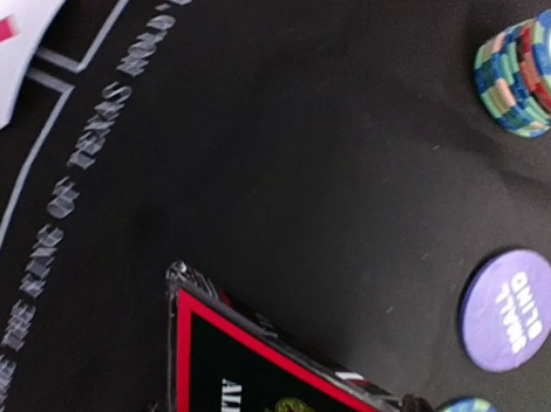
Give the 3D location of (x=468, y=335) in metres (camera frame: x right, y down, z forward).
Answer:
(0.068, 0.045, 0.125)

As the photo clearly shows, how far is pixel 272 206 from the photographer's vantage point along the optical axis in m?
0.119

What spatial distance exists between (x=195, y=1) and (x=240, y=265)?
86 millimetres

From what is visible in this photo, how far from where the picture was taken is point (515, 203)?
131 mm

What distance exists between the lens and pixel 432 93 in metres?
0.128

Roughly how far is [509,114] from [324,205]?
0.250ft

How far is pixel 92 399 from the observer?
10.9 centimetres

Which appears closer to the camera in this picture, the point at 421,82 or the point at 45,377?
the point at 45,377

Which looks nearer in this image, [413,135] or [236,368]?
[236,368]

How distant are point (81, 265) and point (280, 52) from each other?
0.297ft

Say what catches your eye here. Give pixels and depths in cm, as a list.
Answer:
- mat (297, 131): 12.1 cm
- triangle (250, 395): 8.1 cm
- purple button (508, 309): 12.7 cm

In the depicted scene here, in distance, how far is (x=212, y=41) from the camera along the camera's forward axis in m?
0.118

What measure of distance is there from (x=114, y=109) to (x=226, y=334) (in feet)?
0.249

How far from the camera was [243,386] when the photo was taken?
81mm

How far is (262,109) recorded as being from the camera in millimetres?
120

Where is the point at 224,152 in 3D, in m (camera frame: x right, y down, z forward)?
(-0.015, -0.016, 0.118)

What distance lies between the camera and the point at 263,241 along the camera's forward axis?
11.8cm

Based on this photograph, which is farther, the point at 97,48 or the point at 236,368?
the point at 97,48
